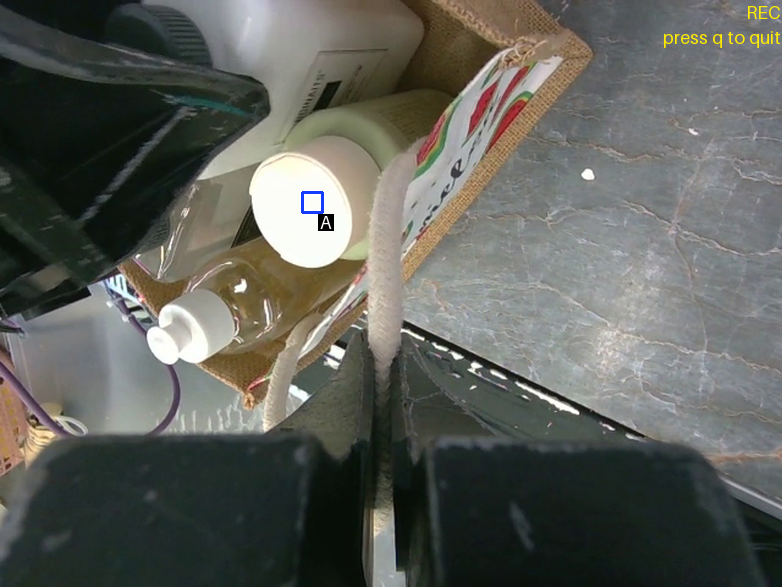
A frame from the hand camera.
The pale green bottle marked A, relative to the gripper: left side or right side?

left

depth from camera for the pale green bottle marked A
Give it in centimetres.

18.2

